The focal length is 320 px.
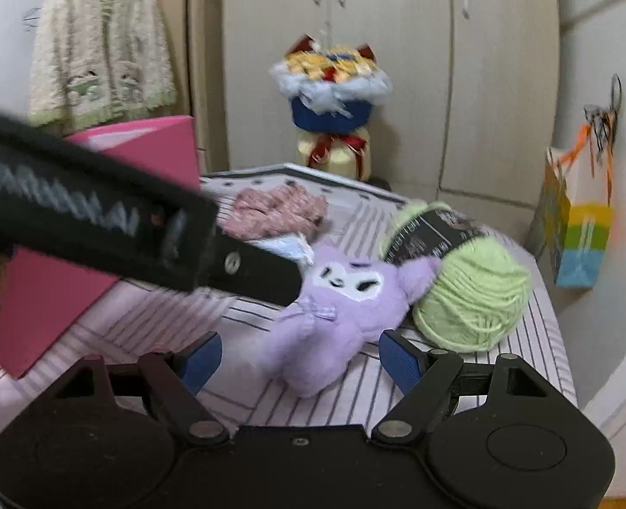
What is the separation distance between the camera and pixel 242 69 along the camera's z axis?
900 mm

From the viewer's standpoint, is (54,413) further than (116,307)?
No

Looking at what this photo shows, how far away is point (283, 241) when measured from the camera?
266 mm

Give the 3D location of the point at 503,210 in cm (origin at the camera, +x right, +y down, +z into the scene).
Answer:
(61.9, -14.5, 90.5)

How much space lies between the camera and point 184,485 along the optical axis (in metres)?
0.039

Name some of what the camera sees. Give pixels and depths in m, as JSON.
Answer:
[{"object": "pink box", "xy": [46, 293], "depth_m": 0.171}, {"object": "cardigan", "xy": [102, 48], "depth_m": 0.738}, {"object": "pink scrunchie", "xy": [278, 212], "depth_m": 0.296}, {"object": "green yarn ball", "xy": [467, 280], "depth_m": 0.168}]

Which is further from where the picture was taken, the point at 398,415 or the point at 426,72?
the point at 426,72

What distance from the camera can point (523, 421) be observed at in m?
0.049

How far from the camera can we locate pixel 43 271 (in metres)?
0.167

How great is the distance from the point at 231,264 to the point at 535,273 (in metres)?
0.332

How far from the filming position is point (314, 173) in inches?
20.21

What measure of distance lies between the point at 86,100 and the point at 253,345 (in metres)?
1.052

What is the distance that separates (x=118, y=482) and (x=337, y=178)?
19.91 inches

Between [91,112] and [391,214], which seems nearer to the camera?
[391,214]

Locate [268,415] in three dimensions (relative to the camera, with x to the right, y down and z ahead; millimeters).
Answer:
(-23, 87, 158)

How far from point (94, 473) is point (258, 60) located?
1.073 metres

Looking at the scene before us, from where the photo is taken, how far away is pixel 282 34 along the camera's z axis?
0.815 meters

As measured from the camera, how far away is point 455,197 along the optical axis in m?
0.938
